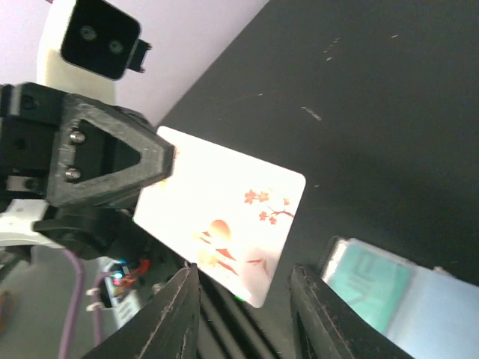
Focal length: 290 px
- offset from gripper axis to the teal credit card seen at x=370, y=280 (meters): 0.11 to the right, 0.11 down
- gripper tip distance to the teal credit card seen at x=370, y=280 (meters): 0.20
